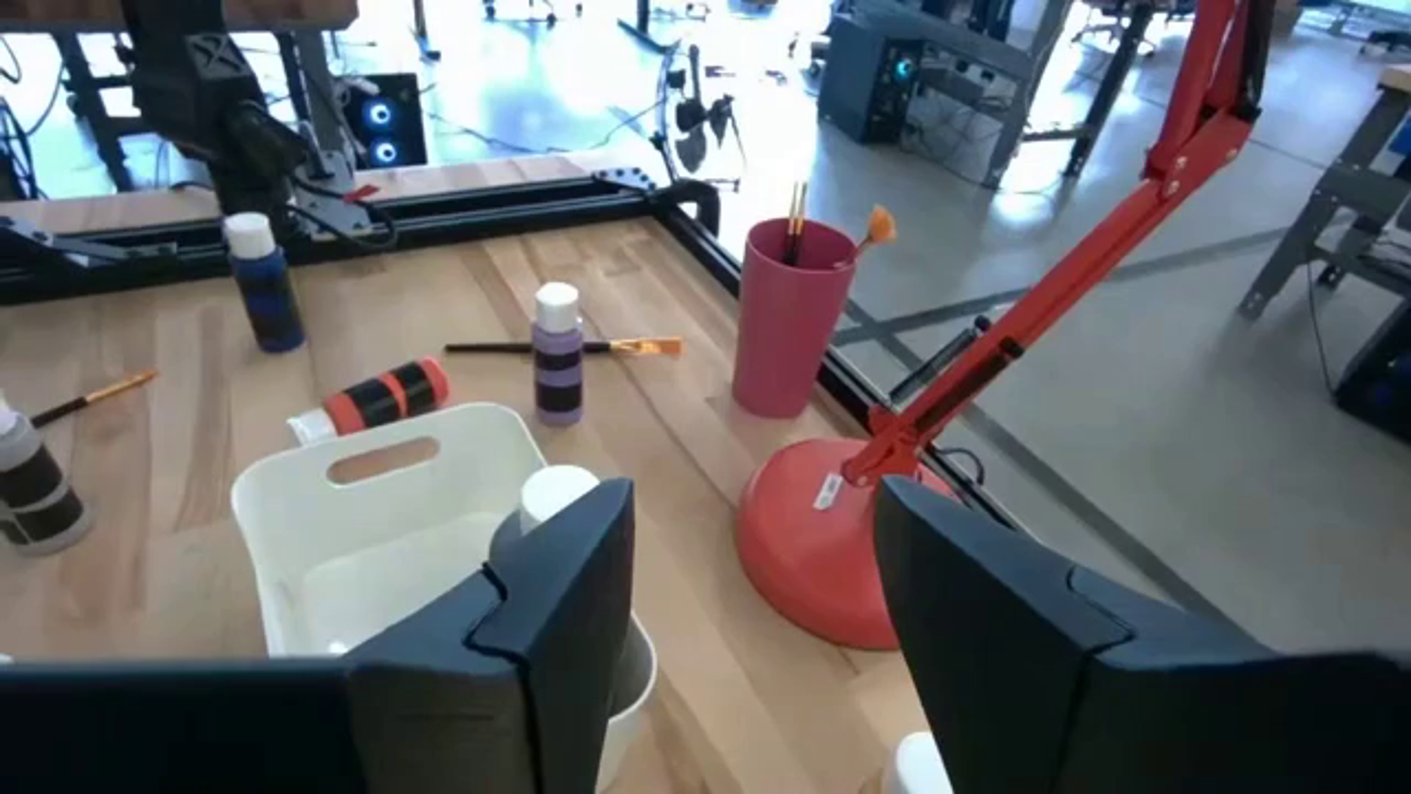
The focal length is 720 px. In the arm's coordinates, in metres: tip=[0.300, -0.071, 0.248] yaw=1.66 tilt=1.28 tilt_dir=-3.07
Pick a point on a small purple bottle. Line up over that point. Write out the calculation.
Small purple bottle: at (556, 298)
Where the gripper would land: below the image
Offset right in the image: about -0.091 m
Offset up in the image: about 0.313 m
Image right, in the arm's axes = (cos(yaw), sin(yaw)) = (cos(1.66), sin(1.66)) = (-0.089, 0.996)
Image up, in the arm's axes = (-sin(yaw), cos(yaw)) = (-0.996, -0.089)
Move = offset right * image right + offset up * image up = -0.091 * (-0.089, 0.996) + 0.313 * (-0.996, -0.089) = (-0.304, -0.118) m
Goal = tip + move = (0.300, -0.071) + (-0.304, -0.118) = (-0.004, -0.189) m
Distance to move = sqrt((-0.304)^2 + (-0.118)^2) = 0.326 m
Lined up before the move (within 0.02 m)? 0.326 >= 0.02, so no
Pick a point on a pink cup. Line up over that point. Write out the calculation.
Pink cup: at (790, 296)
Where the gripper would land: below the image
Offset right in the image: about 0.057 m
Offset up in the image: about 0.333 m
Image right, in the arm's axes = (cos(yaw), sin(yaw)) = (cos(1.66), sin(1.66)) = (-0.089, 0.996)
Image up, in the arm's axes = (-sin(yaw), cos(yaw)) = (-0.996, -0.089)
Move = offset right * image right + offset up * image up = 0.057 * (-0.089, 0.996) + 0.333 * (-0.996, -0.089) = (-0.337, 0.027) m
Goal = tip + move = (0.300, -0.071) + (-0.337, 0.027) = (-0.037, -0.044) m
Distance to move = sqrt((-0.337)^2 + 0.027^2) = 0.338 m
Lined up before the move (within 0.02 m)? 0.338 >= 0.02, so no
